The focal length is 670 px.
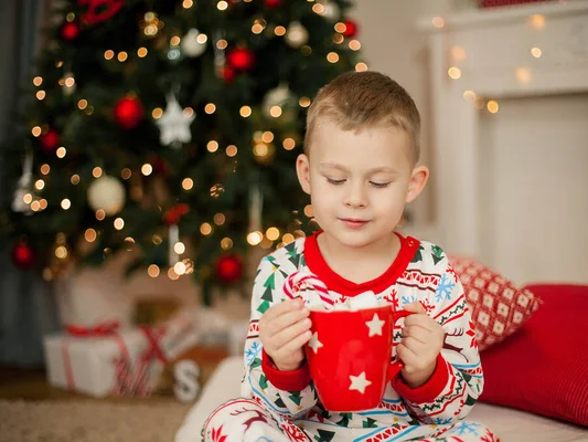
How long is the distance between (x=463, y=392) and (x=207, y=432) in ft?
1.33

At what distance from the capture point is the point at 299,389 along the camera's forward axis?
1.00m

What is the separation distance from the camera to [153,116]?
2363 mm

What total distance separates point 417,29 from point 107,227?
5.00 feet

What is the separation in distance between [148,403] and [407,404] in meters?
1.38

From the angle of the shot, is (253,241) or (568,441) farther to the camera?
(253,241)

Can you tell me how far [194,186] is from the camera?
2.35m

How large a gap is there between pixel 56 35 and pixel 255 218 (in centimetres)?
102

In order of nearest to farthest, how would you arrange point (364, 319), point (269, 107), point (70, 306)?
1. point (364, 319)
2. point (269, 107)
3. point (70, 306)

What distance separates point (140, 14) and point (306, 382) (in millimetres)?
1866

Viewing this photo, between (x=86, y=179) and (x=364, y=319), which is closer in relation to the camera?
(x=364, y=319)

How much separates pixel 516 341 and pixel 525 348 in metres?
0.02

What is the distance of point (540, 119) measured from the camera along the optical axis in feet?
8.25

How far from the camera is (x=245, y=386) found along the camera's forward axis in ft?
3.64

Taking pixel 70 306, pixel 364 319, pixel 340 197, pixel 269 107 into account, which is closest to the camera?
pixel 364 319

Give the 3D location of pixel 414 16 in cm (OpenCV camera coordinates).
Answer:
(52, -89, 289)

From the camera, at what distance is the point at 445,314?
110cm

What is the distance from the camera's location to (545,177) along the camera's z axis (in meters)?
2.53

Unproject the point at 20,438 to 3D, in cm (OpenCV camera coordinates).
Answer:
(-75, 60, 185)

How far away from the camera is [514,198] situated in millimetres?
2617

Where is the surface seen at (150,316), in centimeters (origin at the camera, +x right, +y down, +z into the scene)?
(-60, 40, 283)

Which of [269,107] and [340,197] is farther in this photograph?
[269,107]

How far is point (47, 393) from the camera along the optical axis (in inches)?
94.6
